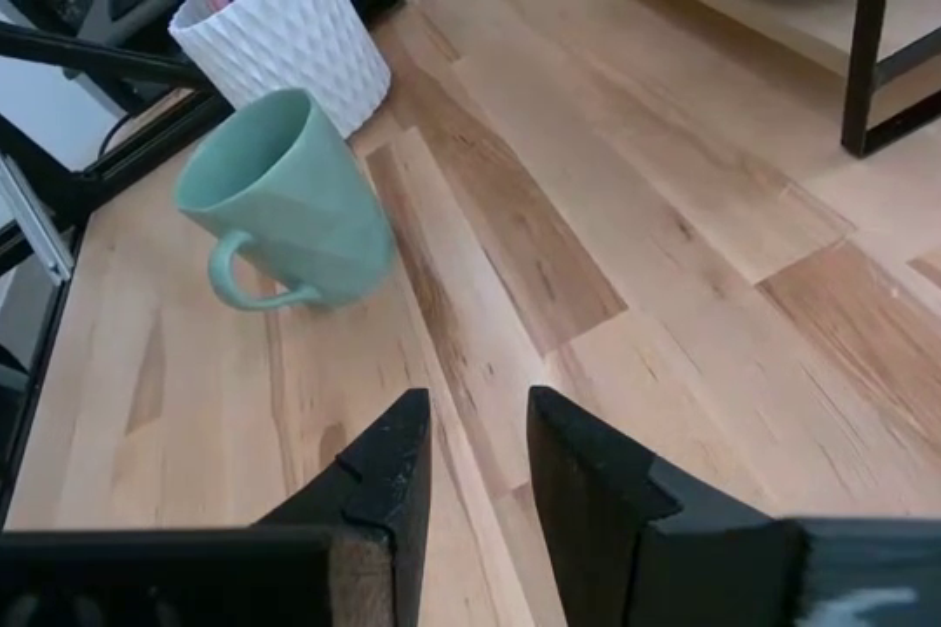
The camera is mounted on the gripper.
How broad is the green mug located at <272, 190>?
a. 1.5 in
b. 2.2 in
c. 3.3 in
c

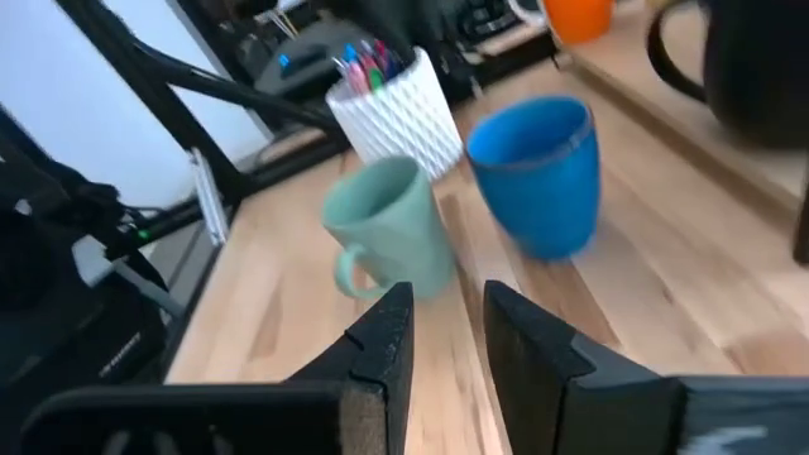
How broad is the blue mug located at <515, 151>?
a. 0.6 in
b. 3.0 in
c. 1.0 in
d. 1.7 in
b

